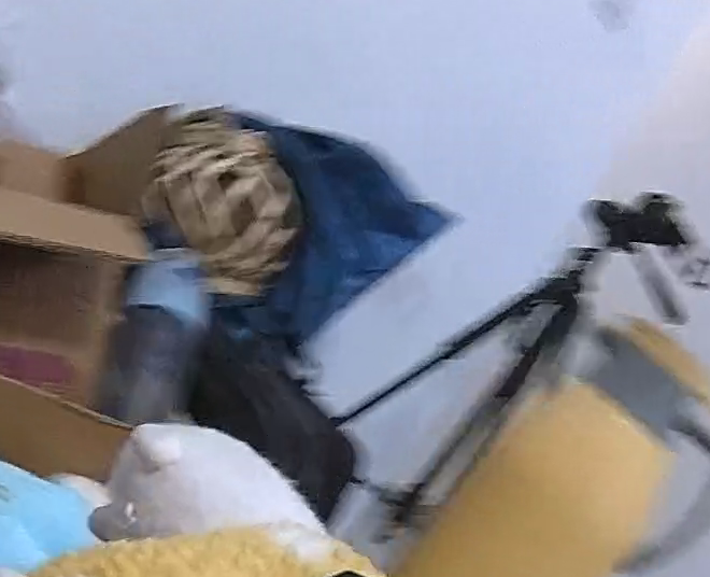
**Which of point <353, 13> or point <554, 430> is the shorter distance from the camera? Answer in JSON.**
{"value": "point <554, 430>"}

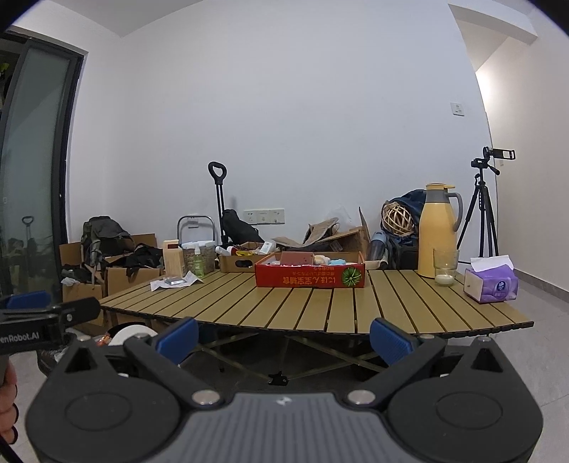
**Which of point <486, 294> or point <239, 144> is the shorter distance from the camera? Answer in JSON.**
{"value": "point <486, 294>"}

